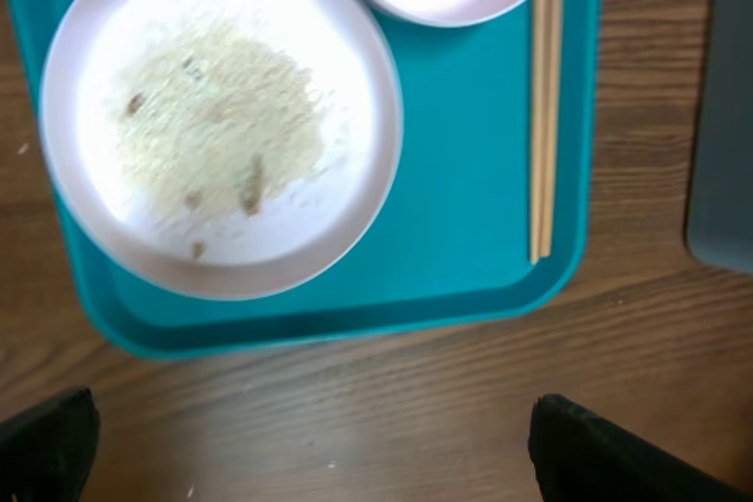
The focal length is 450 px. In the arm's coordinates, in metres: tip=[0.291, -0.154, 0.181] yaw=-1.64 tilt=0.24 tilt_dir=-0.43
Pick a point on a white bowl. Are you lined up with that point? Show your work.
White bowl: at (274, 248)
Where the gripper would land: (289, 238)
Error right in the picture ≈ -0.010 m
Error up in the picture ≈ -0.007 m
Picture right, in the arm's axes = (cos(yaw), sin(yaw)) = (cos(-1.64), sin(-1.64)) = (-0.069, -0.998)
Picture up, in the arm's axes = (-sin(yaw), cos(yaw)) = (0.998, -0.069)
Move = error right × picture right + error up × picture up = -0.010 × (-0.069, -0.998) + (-0.007) × (0.998, -0.069) = (-0.006, 0.010) m
New position = tip + move = (0.291, -0.154) + (-0.006, 0.010) = (0.285, -0.144) m
Distance to move = √((-0.006)² + 0.010²) = 0.012 m
Lined up (within 0.02 m)? 0.012 < 0.02, so yes
